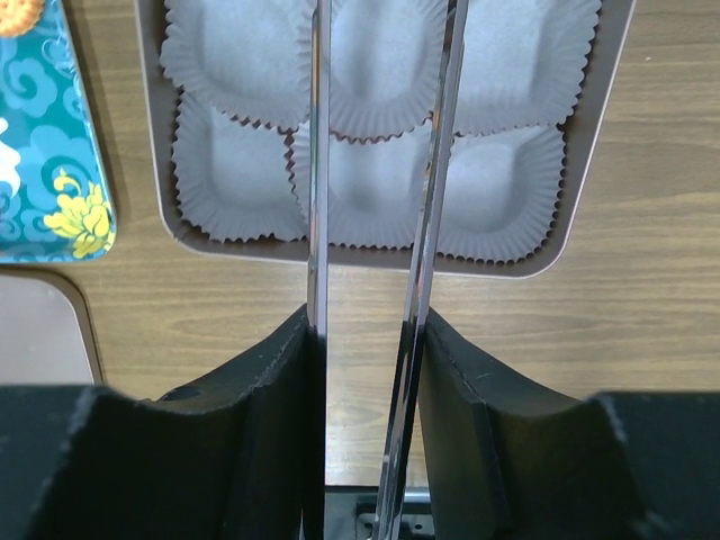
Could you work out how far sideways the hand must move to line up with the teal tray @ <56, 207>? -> left by 17.5 centimetres
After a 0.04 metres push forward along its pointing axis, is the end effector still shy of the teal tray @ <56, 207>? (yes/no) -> yes
